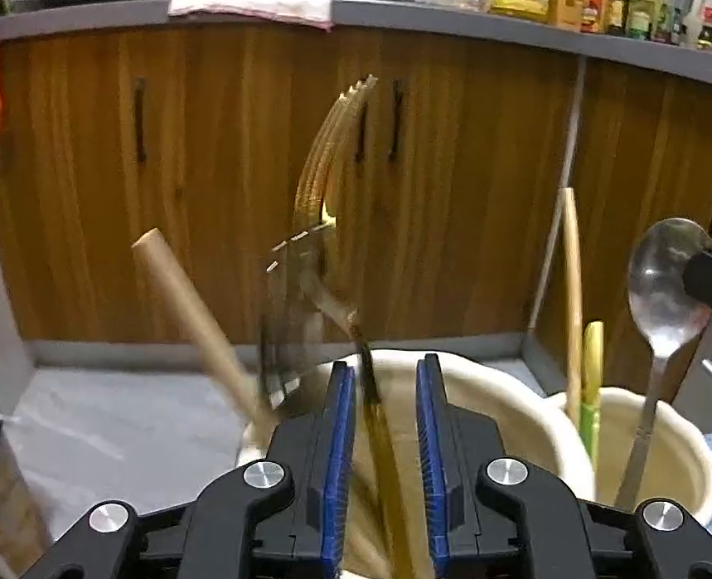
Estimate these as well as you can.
Operator: What distance is pixel (358,459) from the camera at? Round it.
Robot: 0.13 m.
Operator: Which has the lower depth value, pixel (271,26) or pixel (575,180)?
Robot: Pixel (271,26).
Operator: Of pixel (51,370) and pixel (624,130), which lies nearer to the camera?
Robot: Pixel (624,130).
Operator: How far apart are pixel (51,370) and pixel (157,538) in real space, point to point? Round it.
Robot: 1.22 m.
Operator: How far is pixel (167,212) from me, looking through this camera? Round it.
Robot: 0.91 m.
Operator: Give the depth of pixel (157,538) relative to the camera. Round it.
Robot: 0.07 m.
Operator: Based on this photo, what's the distance between pixel (167,212) and pixel (575,180)? Round it.
Robot: 0.80 m.
